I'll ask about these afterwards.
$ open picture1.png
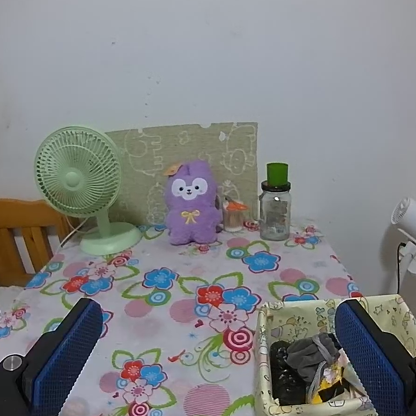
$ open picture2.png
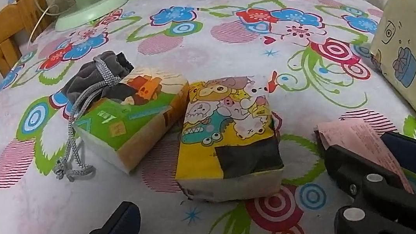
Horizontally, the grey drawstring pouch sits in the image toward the left.
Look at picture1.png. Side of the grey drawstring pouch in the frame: right.
